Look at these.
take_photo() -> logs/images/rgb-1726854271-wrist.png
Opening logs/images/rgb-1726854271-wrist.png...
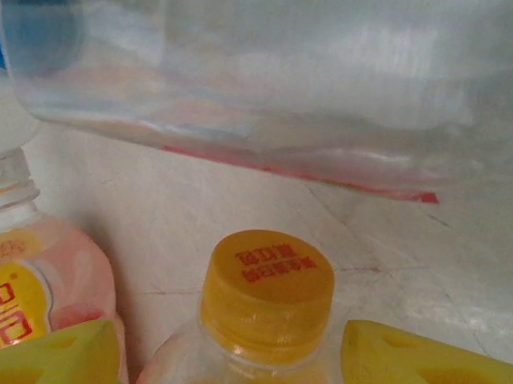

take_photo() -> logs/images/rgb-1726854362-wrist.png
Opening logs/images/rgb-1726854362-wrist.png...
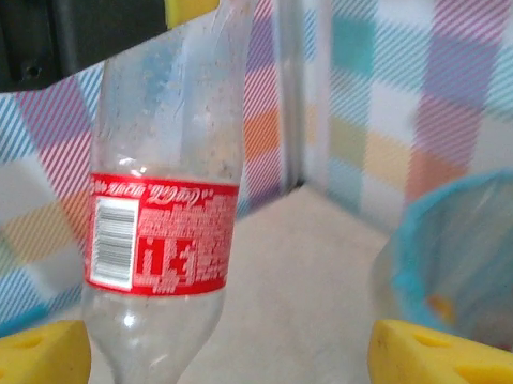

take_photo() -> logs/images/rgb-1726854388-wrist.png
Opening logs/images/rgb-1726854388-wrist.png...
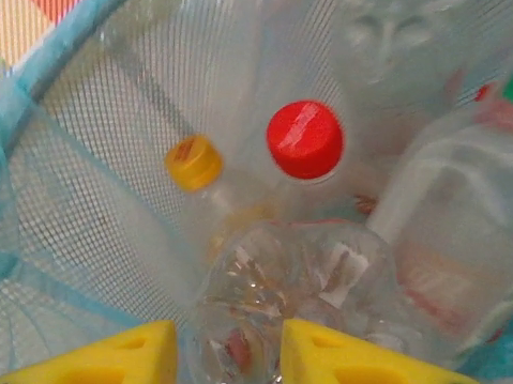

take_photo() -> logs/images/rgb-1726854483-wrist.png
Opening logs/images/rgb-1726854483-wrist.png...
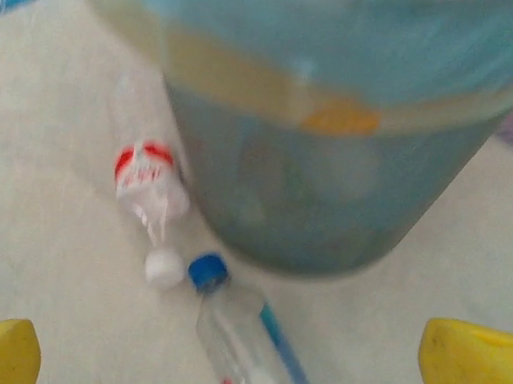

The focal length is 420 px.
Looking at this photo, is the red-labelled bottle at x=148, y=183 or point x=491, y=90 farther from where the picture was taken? the red-labelled bottle at x=148, y=183
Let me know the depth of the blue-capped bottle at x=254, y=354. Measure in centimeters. approximately 33.3cm
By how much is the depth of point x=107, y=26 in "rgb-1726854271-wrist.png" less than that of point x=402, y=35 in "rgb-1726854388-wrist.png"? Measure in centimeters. 5.2cm
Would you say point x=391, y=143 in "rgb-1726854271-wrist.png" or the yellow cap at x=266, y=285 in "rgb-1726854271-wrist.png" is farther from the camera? point x=391, y=143 in "rgb-1726854271-wrist.png"
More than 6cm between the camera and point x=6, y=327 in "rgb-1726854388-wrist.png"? yes
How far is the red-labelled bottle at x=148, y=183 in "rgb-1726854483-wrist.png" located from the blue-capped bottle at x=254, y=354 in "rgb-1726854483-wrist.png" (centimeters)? approximately 16.2cm
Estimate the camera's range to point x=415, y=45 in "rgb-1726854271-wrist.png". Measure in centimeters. approximately 10.0cm
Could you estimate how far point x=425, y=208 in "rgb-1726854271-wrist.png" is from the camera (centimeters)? approximately 11.0cm
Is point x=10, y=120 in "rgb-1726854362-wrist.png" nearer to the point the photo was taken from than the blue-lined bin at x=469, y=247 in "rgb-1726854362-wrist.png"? no
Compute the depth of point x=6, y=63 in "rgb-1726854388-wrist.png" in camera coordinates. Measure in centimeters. approximately 56.1cm
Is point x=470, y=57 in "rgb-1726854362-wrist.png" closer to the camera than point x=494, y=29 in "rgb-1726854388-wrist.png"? no
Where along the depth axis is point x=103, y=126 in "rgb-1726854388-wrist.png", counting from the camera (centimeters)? approximately 19.8cm
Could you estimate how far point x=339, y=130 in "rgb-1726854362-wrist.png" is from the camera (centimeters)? approximately 77.4cm
